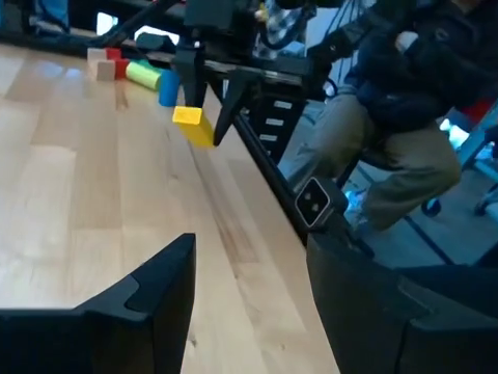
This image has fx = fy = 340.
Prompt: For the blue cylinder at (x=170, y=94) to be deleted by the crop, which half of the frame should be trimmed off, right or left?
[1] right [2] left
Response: [2] left

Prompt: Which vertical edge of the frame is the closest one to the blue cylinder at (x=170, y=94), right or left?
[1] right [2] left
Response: [2] left

